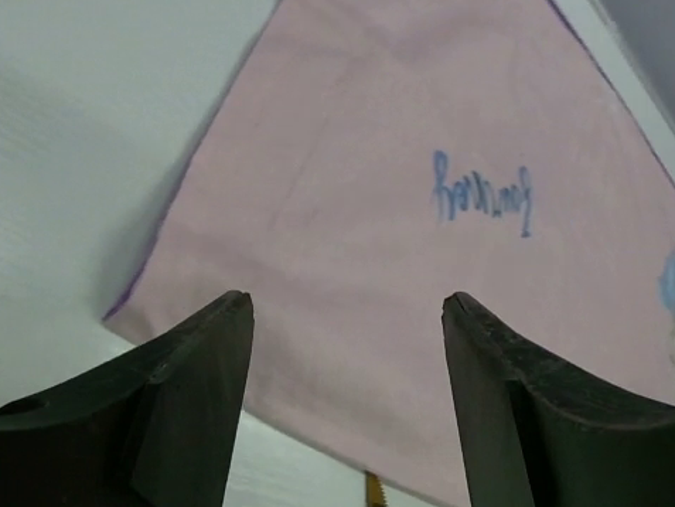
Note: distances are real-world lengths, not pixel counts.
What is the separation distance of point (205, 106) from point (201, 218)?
0.173ft

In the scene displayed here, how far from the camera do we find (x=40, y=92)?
0.210 meters

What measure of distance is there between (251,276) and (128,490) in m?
0.178

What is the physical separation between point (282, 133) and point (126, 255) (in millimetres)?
97

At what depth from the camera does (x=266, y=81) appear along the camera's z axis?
0.898ft

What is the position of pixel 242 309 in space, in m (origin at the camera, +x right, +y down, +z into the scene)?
(-0.023, 0.014, 0.137)

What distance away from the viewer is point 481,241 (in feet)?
1.195

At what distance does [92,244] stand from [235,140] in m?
0.079

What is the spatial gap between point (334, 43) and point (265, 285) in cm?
14.4

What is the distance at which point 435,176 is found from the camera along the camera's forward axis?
342mm

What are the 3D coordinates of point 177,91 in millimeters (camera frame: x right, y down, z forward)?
(-70, -71, 245)

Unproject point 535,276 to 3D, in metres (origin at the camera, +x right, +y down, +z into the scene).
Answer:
(0.147, 0.017, 0.401)

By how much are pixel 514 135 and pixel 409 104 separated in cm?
11.4

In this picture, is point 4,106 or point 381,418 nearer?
point 4,106

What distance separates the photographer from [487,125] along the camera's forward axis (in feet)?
1.265

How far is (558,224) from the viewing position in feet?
1.417

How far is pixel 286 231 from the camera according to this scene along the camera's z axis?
0.882ft

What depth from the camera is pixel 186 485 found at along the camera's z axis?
9.8 cm

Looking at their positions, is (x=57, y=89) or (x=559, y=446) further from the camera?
(x=57, y=89)

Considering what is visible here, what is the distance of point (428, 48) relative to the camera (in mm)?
355

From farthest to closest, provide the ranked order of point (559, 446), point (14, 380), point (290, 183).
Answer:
point (290, 183) → point (14, 380) → point (559, 446)

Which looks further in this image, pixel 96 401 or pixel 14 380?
pixel 14 380

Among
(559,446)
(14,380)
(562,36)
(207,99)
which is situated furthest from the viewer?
(562,36)
